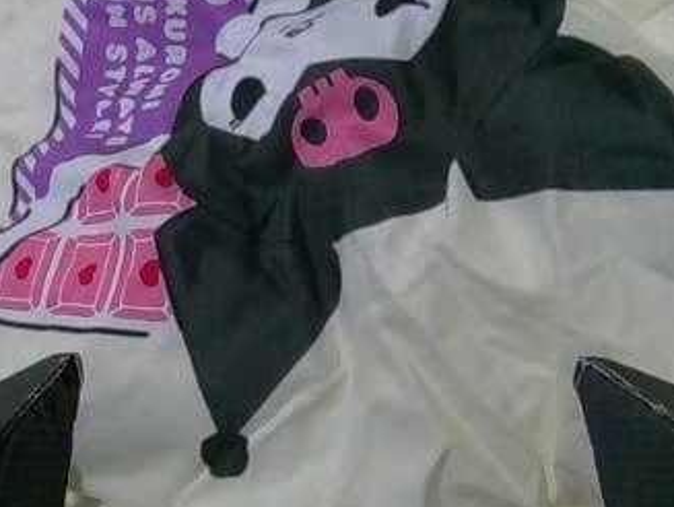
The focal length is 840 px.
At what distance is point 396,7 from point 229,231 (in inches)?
3.92

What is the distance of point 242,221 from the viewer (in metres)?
0.295

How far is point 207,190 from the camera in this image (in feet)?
0.998

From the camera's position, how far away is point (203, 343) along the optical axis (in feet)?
0.939

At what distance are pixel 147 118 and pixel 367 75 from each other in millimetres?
98

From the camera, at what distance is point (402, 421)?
10.10 inches

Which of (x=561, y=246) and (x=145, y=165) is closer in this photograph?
(x=561, y=246)

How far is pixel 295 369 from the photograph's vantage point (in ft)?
0.899

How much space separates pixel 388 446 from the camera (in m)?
0.258

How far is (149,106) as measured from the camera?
0.340 meters

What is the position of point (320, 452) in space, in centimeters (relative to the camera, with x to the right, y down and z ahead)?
(-0.6, 6.3, 26.6)

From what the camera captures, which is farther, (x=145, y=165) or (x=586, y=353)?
(x=145, y=165)

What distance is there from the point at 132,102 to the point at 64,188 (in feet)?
0.152

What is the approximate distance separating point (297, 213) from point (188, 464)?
94mm

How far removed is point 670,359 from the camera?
0.226 m

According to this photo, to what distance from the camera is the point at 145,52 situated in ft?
1.182

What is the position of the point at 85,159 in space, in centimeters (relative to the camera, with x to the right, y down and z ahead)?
(-10.3, -3.8, 33.6)

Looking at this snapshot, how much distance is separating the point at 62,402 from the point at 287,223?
190 millimetres

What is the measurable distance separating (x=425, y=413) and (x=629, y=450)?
0.507 feet

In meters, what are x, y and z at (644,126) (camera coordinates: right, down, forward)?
(0.083, -0.034, 0.238)
